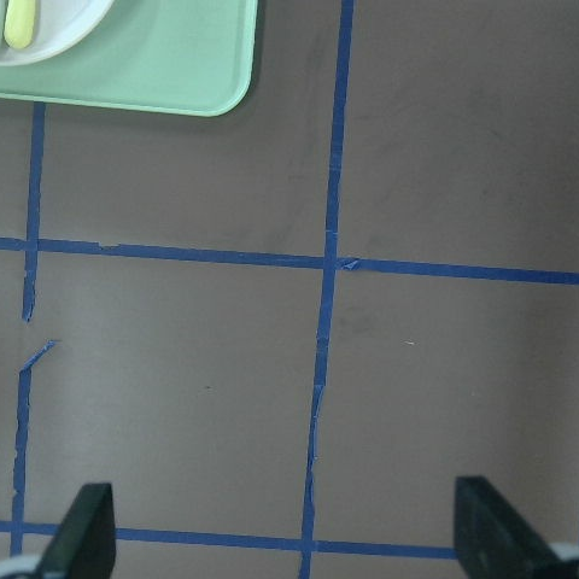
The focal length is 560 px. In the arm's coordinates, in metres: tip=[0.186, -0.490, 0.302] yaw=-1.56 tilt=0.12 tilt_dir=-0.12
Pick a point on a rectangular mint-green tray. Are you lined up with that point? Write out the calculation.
Rectangular mint-green tray: pixel (159, 54)
Going straight down, the gripper lands at: (252, 366)
Error right in the picture ~ -0.068 m
Error up in the picture ~ 0.253 m
Picture right, in the arm's axes = (cos(yaw), sin(yaw)) = (cos(-1.56), sin(-1.56)) = (0.011, -1.000)
Picture up, in the arm's axes = (-sin(yaw), cos(yaw)) = (1.000, 0.011)
Move = error right * picture right + error up * picture up = -0.068 * (0.011, -1.000) + 0.253 * (1.000, 0.011) = (0.252, 0.071) m
Target = tip + move = (0.186, -0.490) + (0.252, 0.071) = (0.438, -0.419) m
Distance to move = sqrt(0.252**2 + 0.071**2) = 0.262 m
Lined up (within 0.02 m)? 0.262 >= 0.02, so no
